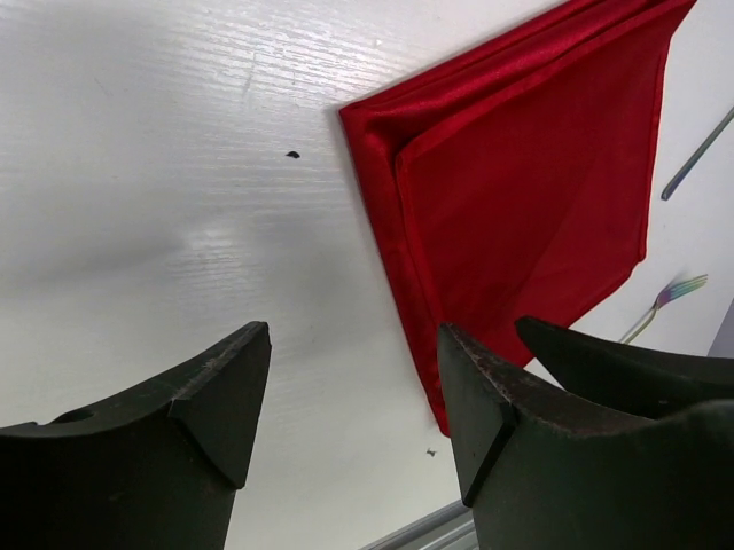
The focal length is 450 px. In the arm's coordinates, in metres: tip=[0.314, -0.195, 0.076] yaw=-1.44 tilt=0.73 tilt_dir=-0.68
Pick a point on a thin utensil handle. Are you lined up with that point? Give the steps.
Thin utensil handle: at (715, 134)
Going straight down, the gripper lands at: (274, 267)
Offset right in the picture ~ 0.407 m
Offset up in the picture ~ 0.035 m
Picture right, in the arm's axes = (cos(yaw), sin(yaw)) = (cos(-1.44), sin(-1.44)) = (0.130, -0.991)
Picture up, in the arm's axes = (-sin(yaw), cos(yaw)) = (0.991, 0.130)
Move = offset right * picture right + offset up * picture up = 0.407 * (0.130, -0.991) + 0.035 * (0.991, 0.130) = (0.088, -0.399) m
New position = tip + move = (0.314, -0.195) + (0.088, -0.399) = (0.402, -0.594) m
Length of the move = sqrt(0.088**2 + (-0.399)**2) = 0.409 m
Lined up (within 0.02 m)? 0.409 >= 0.02, so no
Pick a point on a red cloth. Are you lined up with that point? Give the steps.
Red cloth: at (502, 163)
Going straight down, the gripper lands at: (274, 267)
Offset right in the picture ~ 0.137 m
Offset up in the picture ~ 0.034 m
Picture right, in the arm's axes = (cos(yaw), sin(yaw)) = (cos(-1.44), sin(-1.44)) = (0.130, -0.991)
Picture up, in the arm's axes = (-sin(yaw), cos(yaw)) = (0.991, 0.130)
Move = offset right * picture right + offset up * picture up = 0.137 * (0.130, -0.991) + 0.034 * (0.991, 0.130) = (0.052, -0.131) m
New position = tip + move = (0.314, -0.195) + (0.052, -0.131) = (0.366, -0.326) m
Length of the move = sqrt(0.052**2 + (-0.131)**2) = 0.141 m
Lined up (within 0.02 m)? 0.141 >= 0.02, so no
